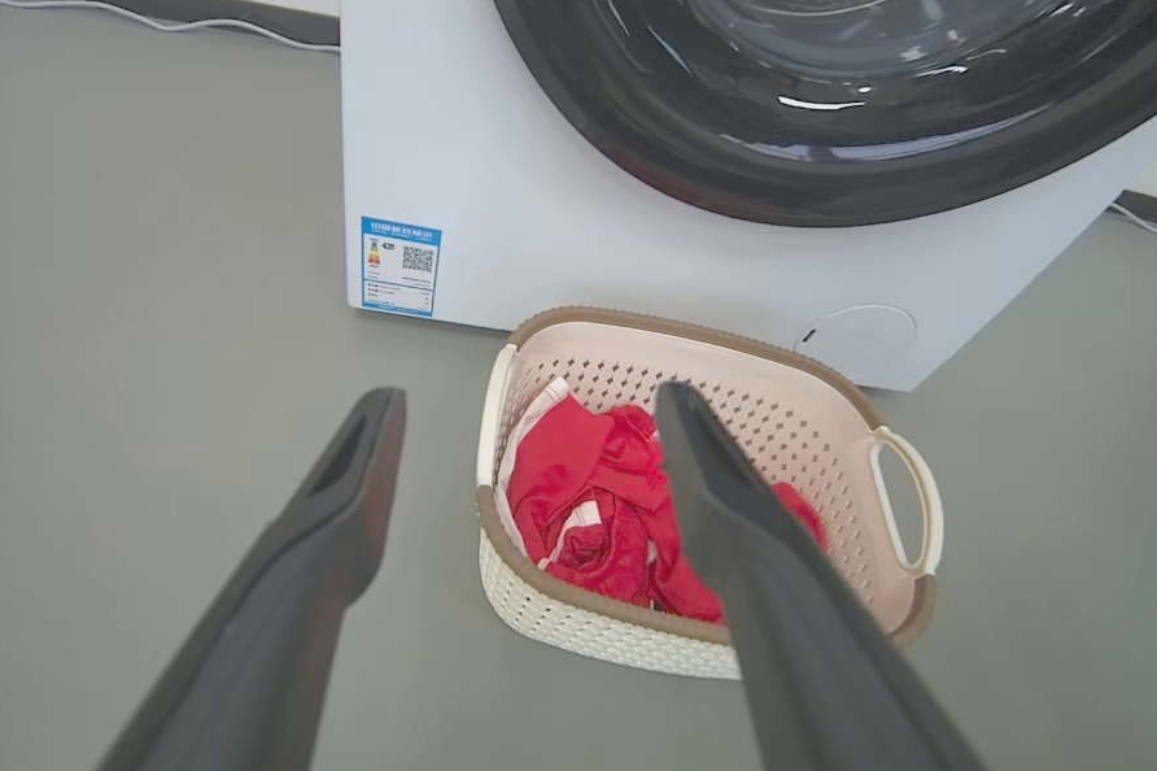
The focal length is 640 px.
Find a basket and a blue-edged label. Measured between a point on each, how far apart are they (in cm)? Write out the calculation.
Basket: at (804, 423), depth ≈ 50.8 cm
Blue-edged label: at (394, 245), depth ≈ 53.1 cm
Gap across the image ≈ 36.2 cm
Depth gap = 53.1 - 50.8 = 2.3 cm
Straight-line distance = sqrt(gap across the image^2 + depth gap^2) = sqrt(36.2^2 + 2.3^2) = 36.3 cm
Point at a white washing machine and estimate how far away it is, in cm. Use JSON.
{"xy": [758, 96], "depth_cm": 41.0}
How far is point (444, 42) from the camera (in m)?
0.41
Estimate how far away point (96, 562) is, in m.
0.40
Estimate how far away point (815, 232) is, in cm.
50.4
